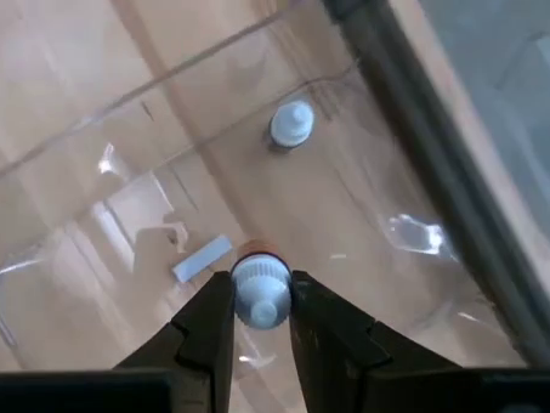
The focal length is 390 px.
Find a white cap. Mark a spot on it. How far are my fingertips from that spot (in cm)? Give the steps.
Where the fingertips would meet: at (264, 286), depth ≈ 10.9 cm
White cap: at (293, 124), depth ≈ 15.8 cm
Ahead = object depth - fingertip depth = 15.8 - 10.9 = 4.9 cm
Right of the fingertips ≈ 1.6 cm
Down from the fingertips ≈ -5.7 cm
Straight-line distance = sqrt(ahead^2 + right^2 + down^2) = sqrt(4.9^2 + 1.6^2 + (-5.7)^2) = 7.7 cm
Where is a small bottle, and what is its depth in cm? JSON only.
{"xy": [258, 292], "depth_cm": 9.6}
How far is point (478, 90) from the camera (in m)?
0.202
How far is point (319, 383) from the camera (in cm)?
7.8
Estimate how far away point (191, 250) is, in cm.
20.7
